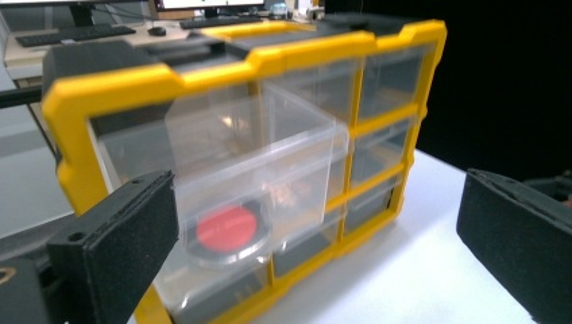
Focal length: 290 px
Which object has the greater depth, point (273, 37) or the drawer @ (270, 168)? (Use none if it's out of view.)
point (273, 37)
